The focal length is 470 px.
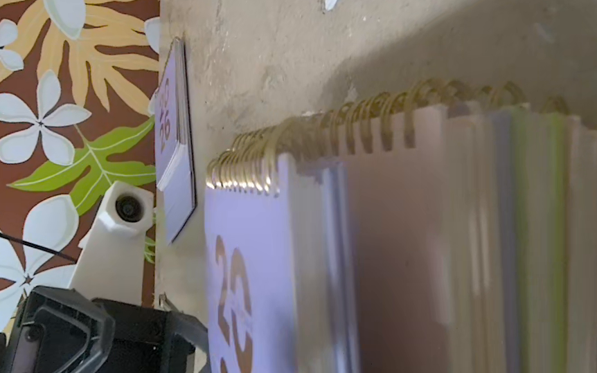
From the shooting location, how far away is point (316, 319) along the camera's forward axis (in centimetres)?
8.7

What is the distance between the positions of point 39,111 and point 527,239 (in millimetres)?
776

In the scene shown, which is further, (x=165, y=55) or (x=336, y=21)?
(x=165, y=55)

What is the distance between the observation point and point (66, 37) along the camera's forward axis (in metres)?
0.734

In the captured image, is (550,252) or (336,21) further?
(336,21)

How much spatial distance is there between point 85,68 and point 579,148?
78.0 cm

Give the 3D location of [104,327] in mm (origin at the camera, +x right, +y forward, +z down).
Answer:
(-95, 223, 63)

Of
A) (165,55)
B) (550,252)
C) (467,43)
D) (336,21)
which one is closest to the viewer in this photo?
(550,252)

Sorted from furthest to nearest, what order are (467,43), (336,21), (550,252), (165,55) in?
(165,55), (336,21), (467,43), (550,252)

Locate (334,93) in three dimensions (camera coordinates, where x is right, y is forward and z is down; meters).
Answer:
(0.018, 0.247, -0.046)

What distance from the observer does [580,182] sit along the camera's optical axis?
121 mm

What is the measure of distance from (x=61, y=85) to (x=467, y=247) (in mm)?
778

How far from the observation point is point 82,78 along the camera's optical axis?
747 millimetres

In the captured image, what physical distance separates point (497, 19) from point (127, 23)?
0.752m

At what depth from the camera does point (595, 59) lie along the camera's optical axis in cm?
12.8

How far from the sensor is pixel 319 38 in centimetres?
26.1

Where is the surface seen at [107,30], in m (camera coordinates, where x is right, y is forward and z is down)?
(-0.328, 0.764, -0.249)

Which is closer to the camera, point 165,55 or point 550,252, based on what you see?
point 550,252

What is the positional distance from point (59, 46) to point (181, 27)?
0.904 ft

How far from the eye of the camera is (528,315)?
11.4 cm

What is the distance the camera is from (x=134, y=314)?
0.956 feet

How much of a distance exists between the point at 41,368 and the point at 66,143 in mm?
573

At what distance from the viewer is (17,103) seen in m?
0.703
